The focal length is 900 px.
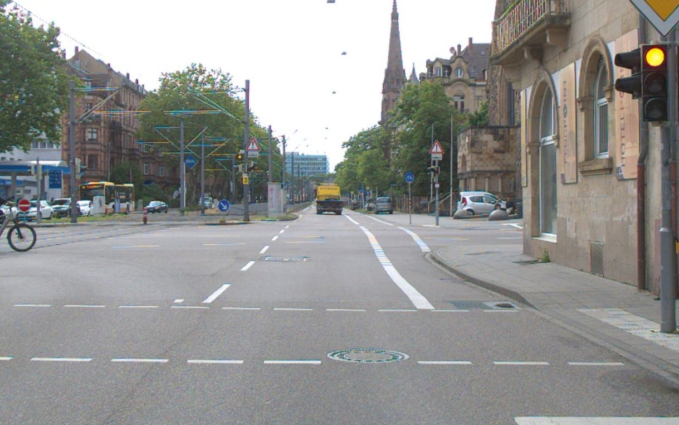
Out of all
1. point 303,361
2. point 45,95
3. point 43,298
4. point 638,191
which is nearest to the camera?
point 303,361

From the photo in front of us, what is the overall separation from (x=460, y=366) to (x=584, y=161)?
959 cm

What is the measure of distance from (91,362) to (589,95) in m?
11.5

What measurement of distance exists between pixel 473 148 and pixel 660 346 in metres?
63.6

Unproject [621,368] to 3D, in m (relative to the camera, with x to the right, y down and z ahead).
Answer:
(2.47, 1.30, 7.89)

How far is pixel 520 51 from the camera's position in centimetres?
2062

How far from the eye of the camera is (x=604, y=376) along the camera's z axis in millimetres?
7622

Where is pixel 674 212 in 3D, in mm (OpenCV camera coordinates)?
(4722, 1, 12642)

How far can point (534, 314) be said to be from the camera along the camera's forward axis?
11.7m

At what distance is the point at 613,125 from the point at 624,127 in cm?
68

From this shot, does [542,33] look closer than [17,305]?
No

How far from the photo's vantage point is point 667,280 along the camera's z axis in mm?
12868

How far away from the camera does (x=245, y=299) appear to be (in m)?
13.3

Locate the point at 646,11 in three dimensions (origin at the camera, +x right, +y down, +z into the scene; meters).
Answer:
(3.43, -2.13, 9.95)

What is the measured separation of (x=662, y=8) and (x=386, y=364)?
16.7 ft

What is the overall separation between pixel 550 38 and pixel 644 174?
514cm

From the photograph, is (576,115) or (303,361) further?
(576,115)

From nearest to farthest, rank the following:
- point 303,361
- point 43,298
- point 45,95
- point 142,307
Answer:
1. point 303,361
2. point 142,307
3. point 43,298
4. point 45,95

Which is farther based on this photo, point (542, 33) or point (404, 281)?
point (542, 33)

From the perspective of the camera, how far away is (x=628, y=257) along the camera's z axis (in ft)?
47.7

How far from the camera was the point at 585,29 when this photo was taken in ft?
54.2

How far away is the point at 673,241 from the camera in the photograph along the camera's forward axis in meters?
12.7

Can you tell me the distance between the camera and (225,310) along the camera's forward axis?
38.7ft
